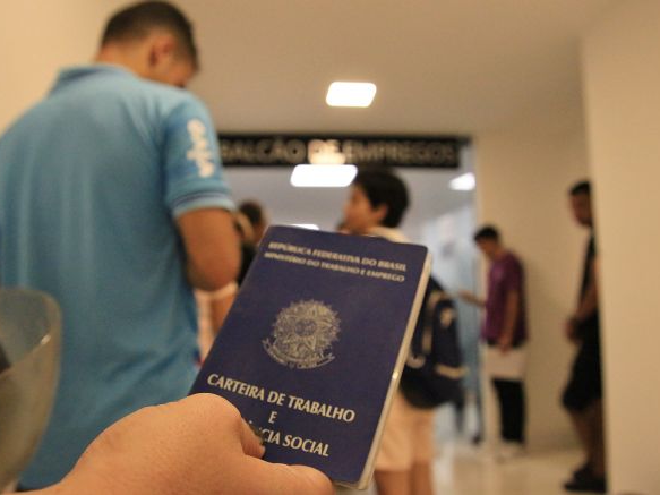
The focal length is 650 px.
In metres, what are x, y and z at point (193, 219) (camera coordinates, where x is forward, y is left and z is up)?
(0.87, 0.18, 0.04)

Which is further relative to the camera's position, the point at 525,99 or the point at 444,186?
the point at 444,186

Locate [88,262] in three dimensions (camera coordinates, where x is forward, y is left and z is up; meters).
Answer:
(0.88, 0.33, -0.02)

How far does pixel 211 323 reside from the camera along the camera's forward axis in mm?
1677

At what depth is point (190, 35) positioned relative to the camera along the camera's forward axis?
1160 mm

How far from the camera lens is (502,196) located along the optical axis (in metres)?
4.89

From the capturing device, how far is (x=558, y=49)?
9.38 ft

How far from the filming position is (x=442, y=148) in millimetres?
4954

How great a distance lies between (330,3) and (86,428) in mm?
783

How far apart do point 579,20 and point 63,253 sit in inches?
74.2

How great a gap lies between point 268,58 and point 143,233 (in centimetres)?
185

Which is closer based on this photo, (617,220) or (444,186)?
(617,220)

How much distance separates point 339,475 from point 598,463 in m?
3.61

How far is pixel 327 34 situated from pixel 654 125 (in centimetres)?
139

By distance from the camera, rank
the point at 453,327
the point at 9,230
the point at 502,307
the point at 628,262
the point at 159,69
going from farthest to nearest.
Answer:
the point at 502,307
the point at 628,262
the point at 453,327
the point at 159,69
the point at 9,230

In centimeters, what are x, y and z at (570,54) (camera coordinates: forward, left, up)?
(296, -109, 88)

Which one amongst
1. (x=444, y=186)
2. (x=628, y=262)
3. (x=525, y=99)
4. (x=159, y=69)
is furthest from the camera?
(x=444, y=186)

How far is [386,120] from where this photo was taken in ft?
14.1

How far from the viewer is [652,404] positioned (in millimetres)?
2417

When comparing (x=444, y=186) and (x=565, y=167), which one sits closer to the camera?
(x=565, y=167)

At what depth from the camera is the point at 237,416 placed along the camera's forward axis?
1.13 feet

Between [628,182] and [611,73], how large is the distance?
0.47 meters

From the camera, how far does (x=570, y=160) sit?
4728 mm
